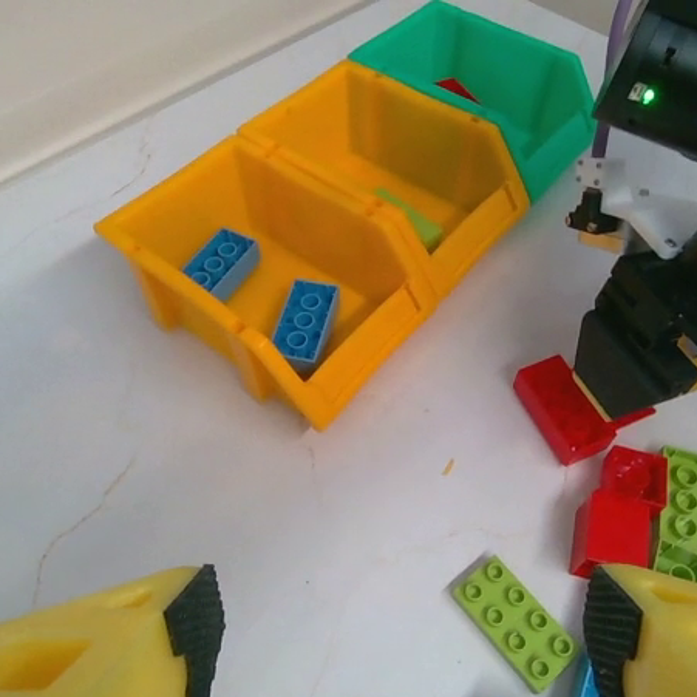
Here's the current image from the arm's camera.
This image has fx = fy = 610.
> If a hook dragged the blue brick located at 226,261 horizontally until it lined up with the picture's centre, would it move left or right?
Right.
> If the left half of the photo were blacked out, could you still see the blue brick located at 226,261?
No.
